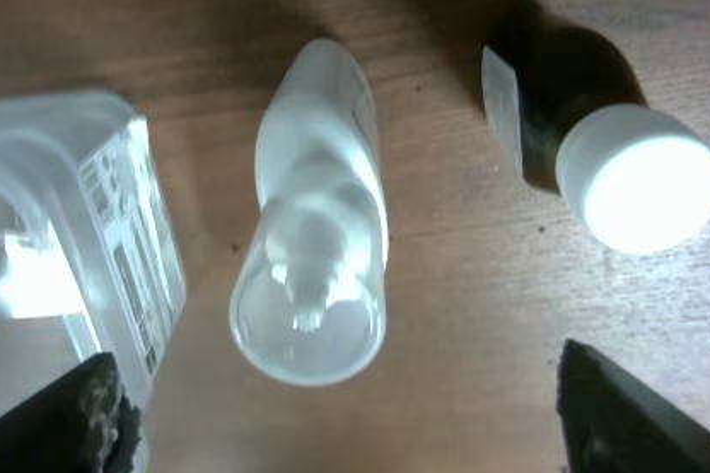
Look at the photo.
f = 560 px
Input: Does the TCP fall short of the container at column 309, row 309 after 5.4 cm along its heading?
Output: no
